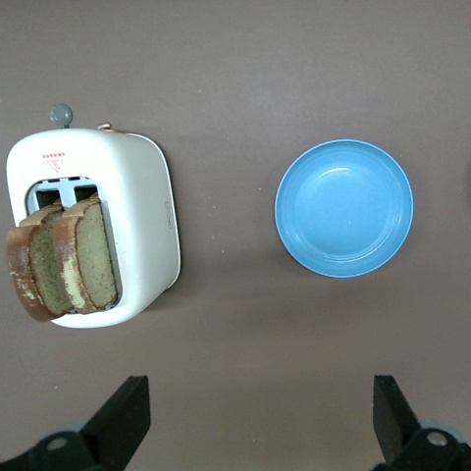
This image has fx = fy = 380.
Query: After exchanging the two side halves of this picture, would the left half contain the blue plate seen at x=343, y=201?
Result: yes
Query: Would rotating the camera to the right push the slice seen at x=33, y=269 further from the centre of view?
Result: yes
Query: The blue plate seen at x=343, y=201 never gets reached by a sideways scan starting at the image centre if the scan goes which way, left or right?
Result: left
